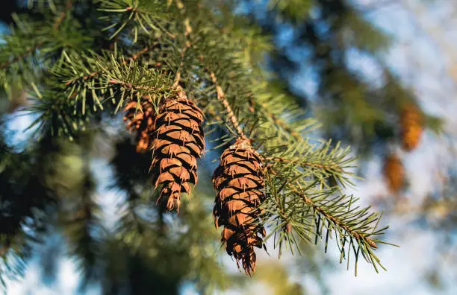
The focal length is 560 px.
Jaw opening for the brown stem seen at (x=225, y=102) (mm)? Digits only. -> 3
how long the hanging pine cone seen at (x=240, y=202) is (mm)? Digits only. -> 65
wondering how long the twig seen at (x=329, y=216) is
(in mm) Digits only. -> 64
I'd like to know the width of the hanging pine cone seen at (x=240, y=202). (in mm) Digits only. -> 23
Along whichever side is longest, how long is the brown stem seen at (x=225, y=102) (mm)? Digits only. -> 52
